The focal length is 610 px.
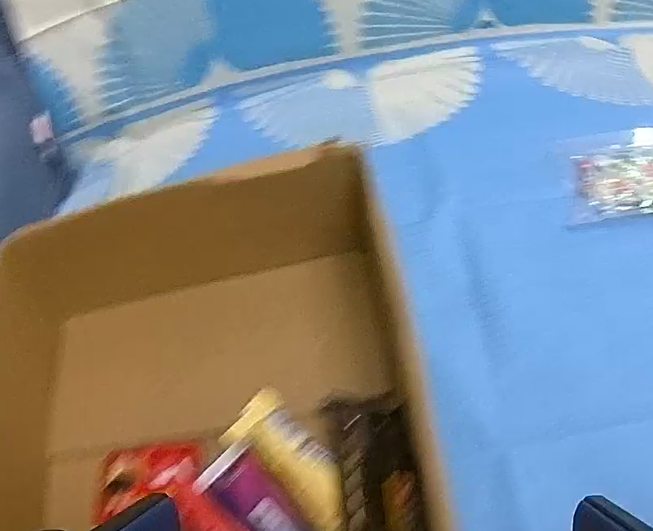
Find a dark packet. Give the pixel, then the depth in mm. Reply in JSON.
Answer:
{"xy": [381, 476], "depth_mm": 333}

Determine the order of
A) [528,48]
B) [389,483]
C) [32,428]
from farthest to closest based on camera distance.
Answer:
1. [528,48]
2. [32,428]
3. [389,483]

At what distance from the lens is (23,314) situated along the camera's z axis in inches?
17.04

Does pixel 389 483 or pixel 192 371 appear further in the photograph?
pixel 192 371

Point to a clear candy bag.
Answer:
[650,180]

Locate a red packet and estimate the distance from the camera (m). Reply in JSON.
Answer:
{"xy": [151, 469], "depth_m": 0.385}

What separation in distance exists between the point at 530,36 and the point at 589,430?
19.21 inches

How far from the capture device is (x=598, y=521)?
0.109 meters

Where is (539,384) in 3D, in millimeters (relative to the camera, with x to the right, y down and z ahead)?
(148, 81, 397)

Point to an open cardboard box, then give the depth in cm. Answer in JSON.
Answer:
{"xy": [202, 264], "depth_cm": 46.9}

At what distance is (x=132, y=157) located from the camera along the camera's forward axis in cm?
68.0

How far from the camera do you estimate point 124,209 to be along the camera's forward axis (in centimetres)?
42.3

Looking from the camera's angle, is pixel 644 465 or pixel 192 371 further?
pixel 192 371

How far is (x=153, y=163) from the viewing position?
66.1 cm

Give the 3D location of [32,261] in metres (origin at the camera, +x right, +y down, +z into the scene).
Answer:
(-0.230, -0.009, 0.437)

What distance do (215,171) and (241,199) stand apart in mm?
28

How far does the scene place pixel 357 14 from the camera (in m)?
0.645

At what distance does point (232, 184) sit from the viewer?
1.363 feet

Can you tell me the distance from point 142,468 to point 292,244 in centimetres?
19.8

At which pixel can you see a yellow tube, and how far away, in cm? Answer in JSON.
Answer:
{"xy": [291, 451], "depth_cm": 35.6}

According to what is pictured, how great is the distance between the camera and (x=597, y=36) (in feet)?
2.118

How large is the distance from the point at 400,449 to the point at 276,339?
0.439 ft
